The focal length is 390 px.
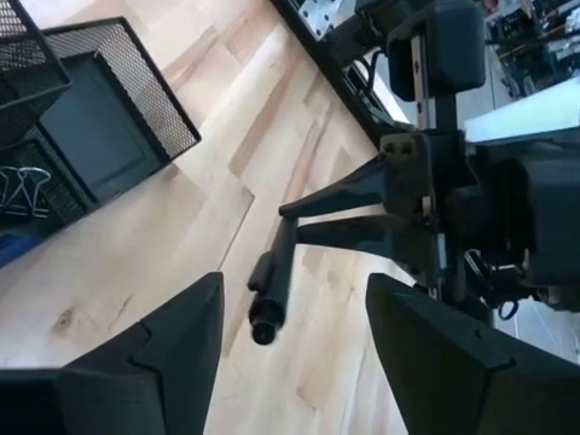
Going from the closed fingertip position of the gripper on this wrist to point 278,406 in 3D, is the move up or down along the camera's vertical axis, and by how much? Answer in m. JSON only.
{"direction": "down", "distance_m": 0.148}

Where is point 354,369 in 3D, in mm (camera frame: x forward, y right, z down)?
(447, 72, 172)

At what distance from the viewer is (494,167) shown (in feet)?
0.611

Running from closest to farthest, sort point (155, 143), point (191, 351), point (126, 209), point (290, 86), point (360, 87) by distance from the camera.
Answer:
point (191, 351) < point (126, 209) < point (155, 143) < point (290, 86) < point (360, 87)

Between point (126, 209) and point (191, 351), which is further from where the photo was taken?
point (126, 209)

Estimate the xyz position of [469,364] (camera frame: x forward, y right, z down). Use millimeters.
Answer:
(64, 29, 24)

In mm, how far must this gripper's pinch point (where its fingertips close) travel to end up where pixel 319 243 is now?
100

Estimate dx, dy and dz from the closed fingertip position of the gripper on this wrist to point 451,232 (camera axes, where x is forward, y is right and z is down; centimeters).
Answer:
(8.7, 7.6, -1.3)

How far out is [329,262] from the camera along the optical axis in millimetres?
465

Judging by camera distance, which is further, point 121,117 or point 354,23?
point 354,23

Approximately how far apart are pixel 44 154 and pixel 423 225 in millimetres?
234

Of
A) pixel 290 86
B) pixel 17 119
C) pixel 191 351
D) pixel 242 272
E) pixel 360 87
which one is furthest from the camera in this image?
pixel 360 87

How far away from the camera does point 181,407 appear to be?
2.61 inches

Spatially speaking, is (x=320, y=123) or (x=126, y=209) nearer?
(x=126, y=209)

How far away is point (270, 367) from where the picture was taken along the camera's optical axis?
0.351 meters

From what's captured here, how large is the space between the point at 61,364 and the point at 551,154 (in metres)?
0.278

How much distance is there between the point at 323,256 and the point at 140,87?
0.881ft

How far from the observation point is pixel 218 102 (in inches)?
15.58

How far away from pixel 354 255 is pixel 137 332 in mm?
458

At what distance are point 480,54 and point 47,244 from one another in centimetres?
26.3

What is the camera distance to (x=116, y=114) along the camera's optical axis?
29.9 centimetres

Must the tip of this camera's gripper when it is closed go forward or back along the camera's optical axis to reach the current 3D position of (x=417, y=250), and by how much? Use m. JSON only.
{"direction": "forward", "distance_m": 0.090}

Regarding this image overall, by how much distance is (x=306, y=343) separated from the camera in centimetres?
39.7

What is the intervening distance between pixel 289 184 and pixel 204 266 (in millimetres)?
161

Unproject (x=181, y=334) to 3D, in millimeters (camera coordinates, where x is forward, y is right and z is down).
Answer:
(67, -19, 20)

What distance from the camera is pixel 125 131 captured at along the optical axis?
0.301m

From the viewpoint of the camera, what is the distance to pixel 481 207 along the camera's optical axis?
18.9 centimetres
